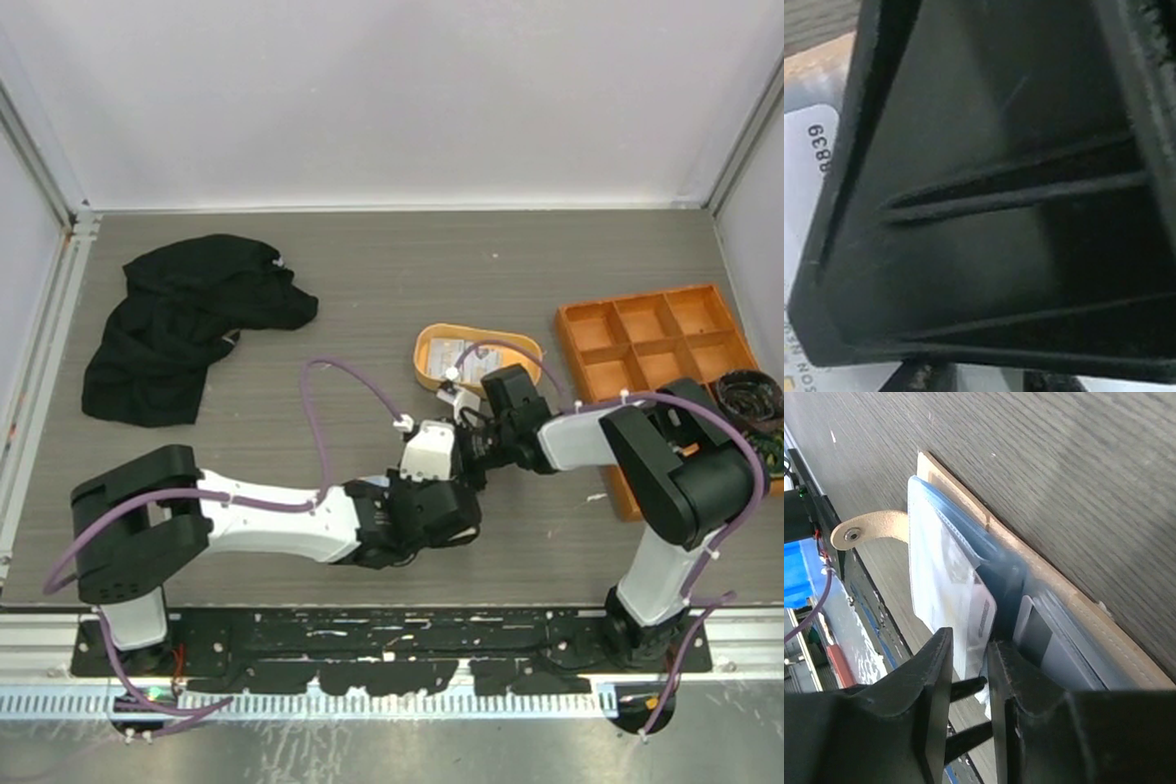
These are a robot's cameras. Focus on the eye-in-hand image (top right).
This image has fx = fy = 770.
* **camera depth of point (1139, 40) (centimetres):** 7.6
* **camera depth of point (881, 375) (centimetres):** 15.2
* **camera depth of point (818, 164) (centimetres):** 15.0
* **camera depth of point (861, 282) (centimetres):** 12.4
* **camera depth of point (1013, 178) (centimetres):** 10.3
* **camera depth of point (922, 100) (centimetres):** 10.6
